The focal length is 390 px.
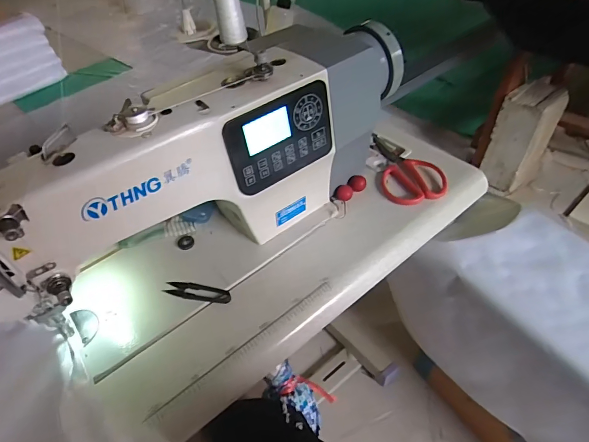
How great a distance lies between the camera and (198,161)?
423 mm

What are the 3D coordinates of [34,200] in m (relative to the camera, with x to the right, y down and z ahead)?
(-0.233, -0.019, 0.339)

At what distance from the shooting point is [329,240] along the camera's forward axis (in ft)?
1.877

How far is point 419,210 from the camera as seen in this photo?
59.5 cm

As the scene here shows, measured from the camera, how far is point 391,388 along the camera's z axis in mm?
1101

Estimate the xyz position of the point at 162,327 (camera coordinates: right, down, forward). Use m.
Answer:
(-0.171, 0.137, 0.493)

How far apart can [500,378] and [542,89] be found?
106.8 cm

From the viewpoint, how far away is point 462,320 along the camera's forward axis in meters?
0.819

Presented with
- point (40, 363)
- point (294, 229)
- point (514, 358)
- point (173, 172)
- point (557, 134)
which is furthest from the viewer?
point (557, 134)

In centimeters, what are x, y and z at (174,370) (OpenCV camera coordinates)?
(-14.1, 17.5, 45.0)

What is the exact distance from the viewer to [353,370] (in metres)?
1.171

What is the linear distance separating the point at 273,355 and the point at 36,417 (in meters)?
0.275

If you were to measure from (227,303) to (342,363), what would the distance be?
0.794 metres

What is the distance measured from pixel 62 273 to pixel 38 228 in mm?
66

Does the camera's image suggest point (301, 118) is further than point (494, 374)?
No

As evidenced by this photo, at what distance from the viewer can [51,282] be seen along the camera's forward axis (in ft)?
1.277

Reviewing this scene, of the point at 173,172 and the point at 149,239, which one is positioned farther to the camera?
the point at 149,239

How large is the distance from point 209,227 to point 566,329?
0.629 m

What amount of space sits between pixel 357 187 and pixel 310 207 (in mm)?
83

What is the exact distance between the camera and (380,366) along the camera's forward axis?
1.095 meters

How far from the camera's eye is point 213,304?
1.668ft

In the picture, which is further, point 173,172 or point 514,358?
point 514,358

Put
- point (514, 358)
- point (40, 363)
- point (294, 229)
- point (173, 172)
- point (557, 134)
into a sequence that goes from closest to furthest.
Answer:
1. point (173, 172)
2. point (40, 363)
3. point (294, 229)
4. point (514, 358)
5. point (557, 134)
